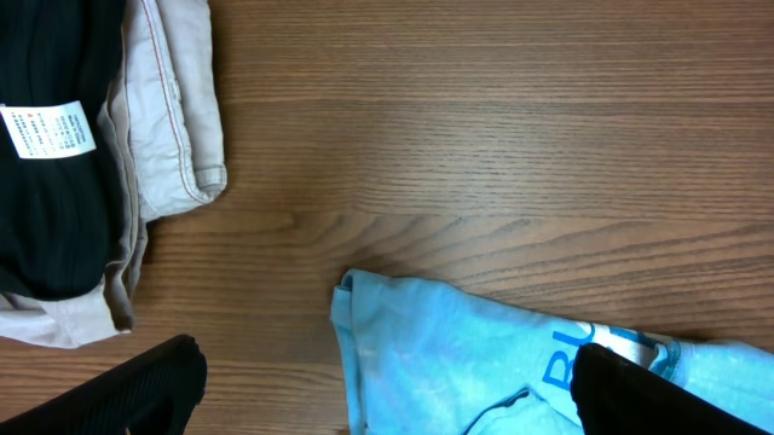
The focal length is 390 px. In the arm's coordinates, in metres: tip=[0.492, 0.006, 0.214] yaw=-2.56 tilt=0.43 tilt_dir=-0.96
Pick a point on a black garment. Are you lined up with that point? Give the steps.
Black garment: pixel (61, 34)
Spot straight below the gripper: (389, 253)
Gap right in the picture ≈ -0.156 m
Gap up in the picture ≈ 0.117 m
Picture right, in the arm's axes = (cos(yaw), sin(yaw)) = (cos(-2.56), sin(-2.56)) = (-0.836, -0.549)
Picture up, in the arm's axes = (-sin(yaw), cos(yaw)) = (0.549, -0.836)
Move = gap right × picture right + gap up × picture up = -0.156 × (-0.836, -0.549) + 0.117 × (0.549, -0.836) = (0.195, -0.012) m
Target = tip + move = (0.492, 0.006) + (0.195, -0.012) = (0.687, -0.006) m
Distance to move = √(0.195² + (-0.012)²) = 0.195 m
Lined up (within 0.02 m)? 0.195 ≥ 0.02, so no
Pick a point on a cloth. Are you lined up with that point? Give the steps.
Cloth: pixel (457, 358)
Spot straight below the gripper: (389, 253)
Gap right in the picture ≈ 0.052 m
Gap up in the picture ≈ -0.075 m
Picture right, in the arm's axes = (cos(yaw), sin(yaw)) = (cos(-2.56), sin(-2.56)) = (-0.836, -0.549)
Picture up, in the arm's axes = (-sin(yaw), cos(yaw)) = (0.549, -0.836)
Move = gap right × picture right + gap up × picture up = 0.052 × (-0.836, -0.549) + (-0.075) × (0.549, -0.836) = (-0.085, 0.034) m
Target = tip + move = (0.492, 0.006) + (-0.085, 0.034) = (0.407, 0.040) m
Distance to move = √((-0.085)² + 0.034²) = 0.092 m
Lined up (within 0.02 m)? 0.092 ≥ 0.02, so no
